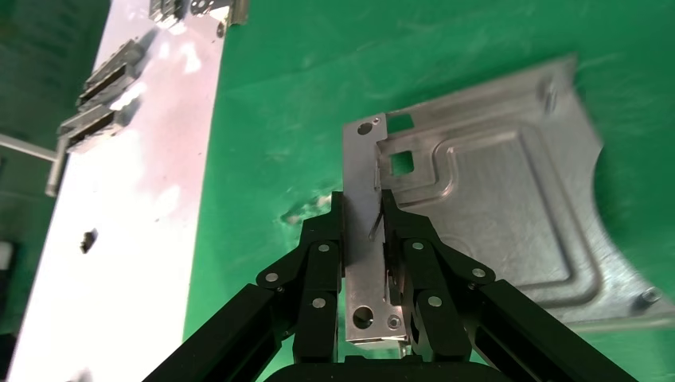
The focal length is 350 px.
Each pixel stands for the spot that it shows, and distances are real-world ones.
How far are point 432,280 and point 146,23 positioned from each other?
696 millimetres

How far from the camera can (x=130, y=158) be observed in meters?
0.48

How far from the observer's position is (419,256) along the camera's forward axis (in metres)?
0.11

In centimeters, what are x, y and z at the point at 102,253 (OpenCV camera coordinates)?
(-30.0, 7.4, 43.6)

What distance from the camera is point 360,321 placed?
0.435 feet

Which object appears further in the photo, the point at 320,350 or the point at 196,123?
the point at 196,123

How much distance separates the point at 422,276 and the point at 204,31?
52.7 centimetres

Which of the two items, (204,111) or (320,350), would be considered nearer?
(320,350)

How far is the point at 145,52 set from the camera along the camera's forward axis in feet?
1.86

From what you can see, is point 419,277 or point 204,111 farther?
point 204,111

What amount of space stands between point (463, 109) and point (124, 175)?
1.516ft

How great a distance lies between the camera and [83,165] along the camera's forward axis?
0.53m

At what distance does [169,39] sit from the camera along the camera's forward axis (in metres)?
0.55

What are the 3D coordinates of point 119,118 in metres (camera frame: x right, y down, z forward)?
(-0.325, -0.114, 0.509)

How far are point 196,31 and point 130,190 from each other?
255mm

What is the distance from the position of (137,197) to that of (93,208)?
91 millimetres

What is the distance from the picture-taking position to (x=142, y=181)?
0.45 meters

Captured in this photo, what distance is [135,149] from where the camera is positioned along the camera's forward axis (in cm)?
48.2

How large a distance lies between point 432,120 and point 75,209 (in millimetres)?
534

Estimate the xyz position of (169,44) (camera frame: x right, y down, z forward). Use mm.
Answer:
(-265, -238, 541)

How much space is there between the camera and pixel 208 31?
49.7 cm
